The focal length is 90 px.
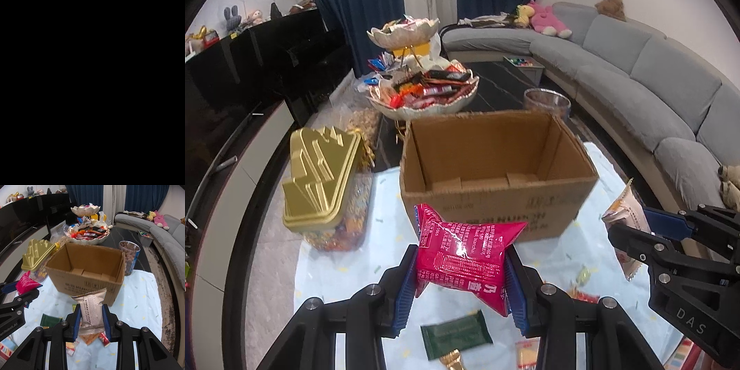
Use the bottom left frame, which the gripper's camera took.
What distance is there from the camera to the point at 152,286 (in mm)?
356

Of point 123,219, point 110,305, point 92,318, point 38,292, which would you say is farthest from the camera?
point 123,219

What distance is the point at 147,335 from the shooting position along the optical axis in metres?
0.05

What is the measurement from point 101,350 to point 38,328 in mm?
253

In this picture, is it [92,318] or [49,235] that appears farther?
[49,235]

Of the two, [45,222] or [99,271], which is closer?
[99,271]

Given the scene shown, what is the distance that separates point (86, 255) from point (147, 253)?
1369 mm

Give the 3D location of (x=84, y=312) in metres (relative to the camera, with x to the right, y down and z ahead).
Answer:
(-0.010, 0.043, 0.102)

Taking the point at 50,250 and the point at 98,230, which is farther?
the point at 98,230

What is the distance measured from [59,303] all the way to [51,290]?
80 millimetres

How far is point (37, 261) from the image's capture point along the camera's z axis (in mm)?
335

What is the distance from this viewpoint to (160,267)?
3.374ft

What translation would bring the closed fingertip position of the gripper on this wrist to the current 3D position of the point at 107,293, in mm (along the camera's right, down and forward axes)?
(40, -2, 111)

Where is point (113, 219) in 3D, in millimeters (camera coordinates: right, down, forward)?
(579, -1613, 1982)

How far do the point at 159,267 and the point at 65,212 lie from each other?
86.00 inches

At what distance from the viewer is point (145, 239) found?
1277mm

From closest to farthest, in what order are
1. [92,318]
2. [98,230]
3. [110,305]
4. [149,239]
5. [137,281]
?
[92,318]
[110,305]
[137,281]
[98,230]
[149,239]

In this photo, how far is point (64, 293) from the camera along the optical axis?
34.8 cm

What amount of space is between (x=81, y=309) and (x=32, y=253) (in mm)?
374

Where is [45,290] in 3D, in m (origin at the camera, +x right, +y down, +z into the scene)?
(-0.218, 0.058, 0.359)

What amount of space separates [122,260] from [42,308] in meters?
0.35

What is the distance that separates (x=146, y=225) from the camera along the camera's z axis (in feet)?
4.19

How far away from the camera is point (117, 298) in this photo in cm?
33.2

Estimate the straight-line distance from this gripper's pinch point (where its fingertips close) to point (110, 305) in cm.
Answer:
19.2

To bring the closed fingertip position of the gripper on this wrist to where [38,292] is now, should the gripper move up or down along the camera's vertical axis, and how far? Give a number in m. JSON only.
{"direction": "up", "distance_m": 0.019}

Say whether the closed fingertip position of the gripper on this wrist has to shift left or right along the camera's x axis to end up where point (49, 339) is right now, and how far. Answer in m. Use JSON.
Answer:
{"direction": "left", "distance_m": 0.038}

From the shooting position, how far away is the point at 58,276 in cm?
24.8
